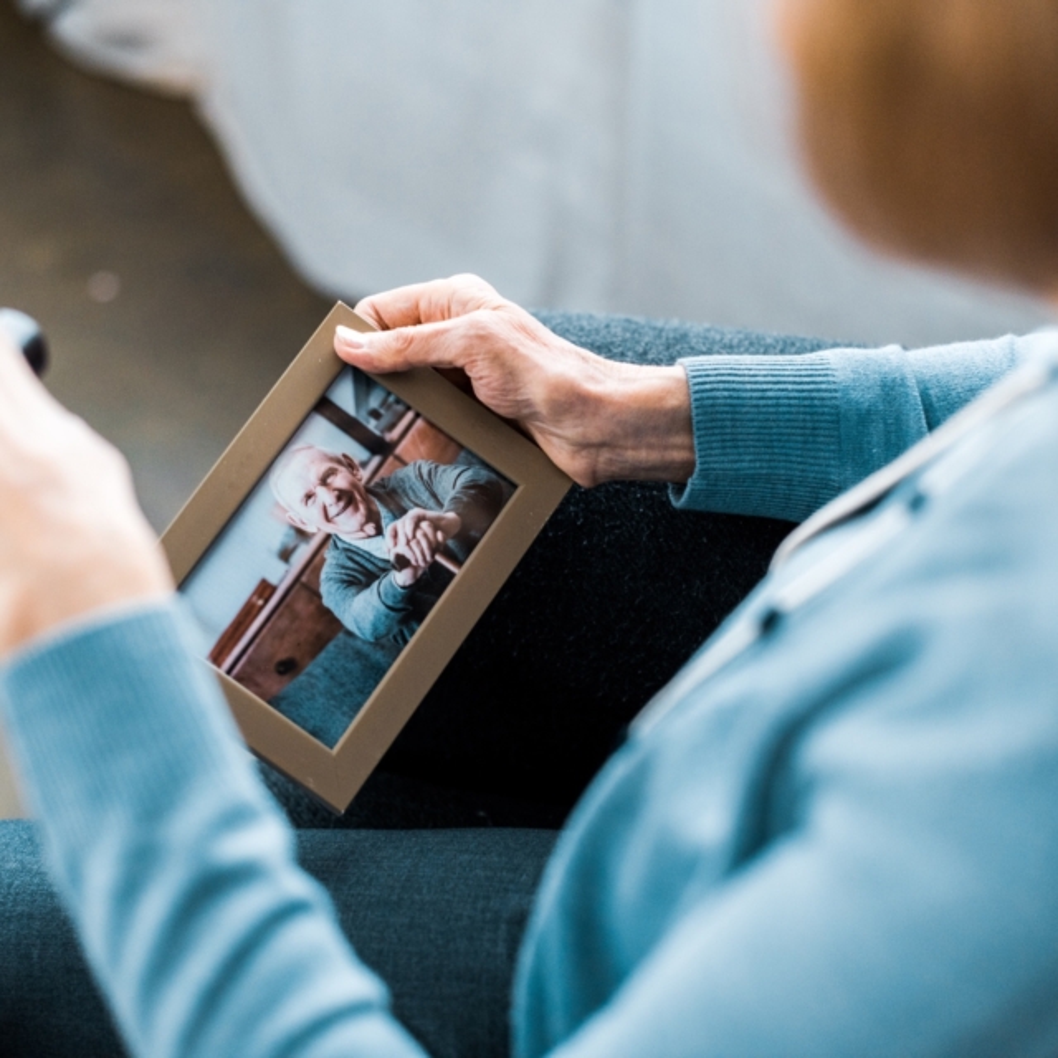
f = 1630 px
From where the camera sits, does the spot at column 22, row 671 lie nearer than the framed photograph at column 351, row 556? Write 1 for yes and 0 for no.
1
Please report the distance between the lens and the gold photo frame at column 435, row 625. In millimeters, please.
Depth: 738 millimeters.
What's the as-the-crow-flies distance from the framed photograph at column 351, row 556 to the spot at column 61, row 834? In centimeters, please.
approx 23.4 centimeters
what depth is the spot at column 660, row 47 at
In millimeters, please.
That's 1016 millimeters.
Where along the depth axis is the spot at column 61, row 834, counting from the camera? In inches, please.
I'd estimate 21.3 inches.
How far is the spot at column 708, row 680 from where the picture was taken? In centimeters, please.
Its depth is about 58.4 centimeters.
